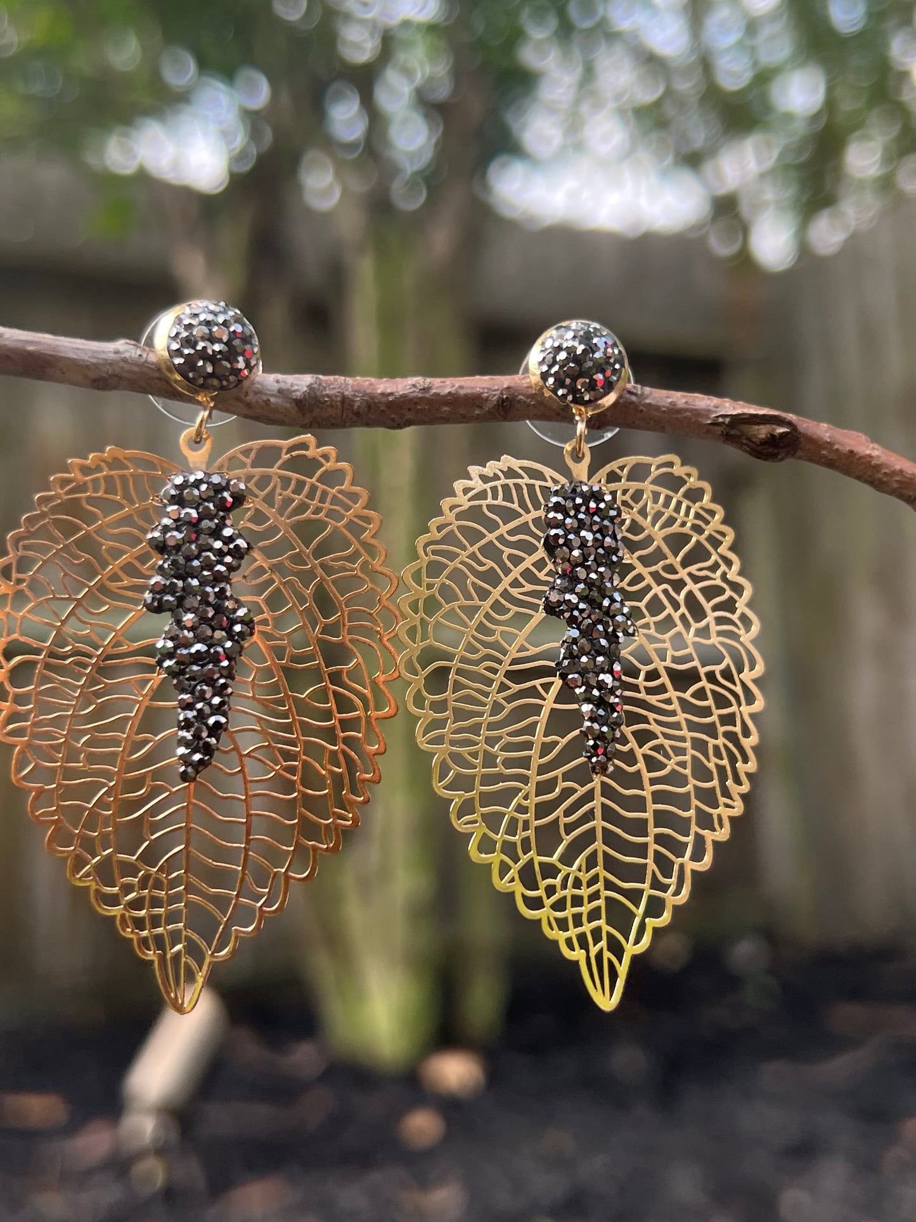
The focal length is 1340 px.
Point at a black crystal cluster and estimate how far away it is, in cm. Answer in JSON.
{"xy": [199, 607], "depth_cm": 13.3}
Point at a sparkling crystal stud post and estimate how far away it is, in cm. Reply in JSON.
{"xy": [205, 349], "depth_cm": 13.1}
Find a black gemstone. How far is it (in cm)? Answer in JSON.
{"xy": [587, 610], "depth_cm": 14.0}
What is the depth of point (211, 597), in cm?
13.3
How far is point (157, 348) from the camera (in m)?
0.13
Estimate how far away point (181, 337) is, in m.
0.13
